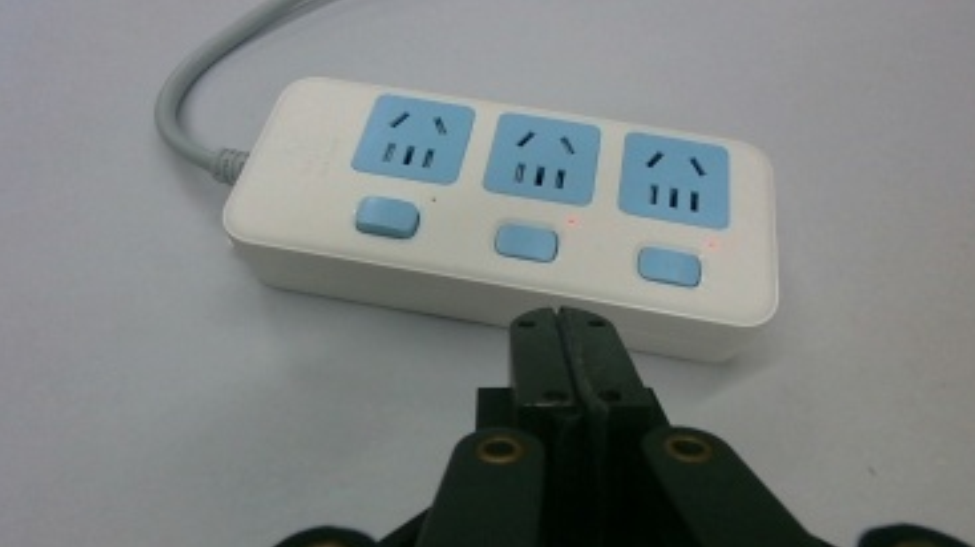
Test: the power strip width greater than 3 centimetres? Answer yes or no.
Answer: Yes.
What's the depth of the power strip in this frame? A rough figure will do. Say it as you would aloud.
Answer: Seventeen centimetres.
Please estimate the real-world length of the power strip, taking its longest visible dimension. A rough figure will do. Say it as you would aloud.
Answer: Sixteen centimetres.
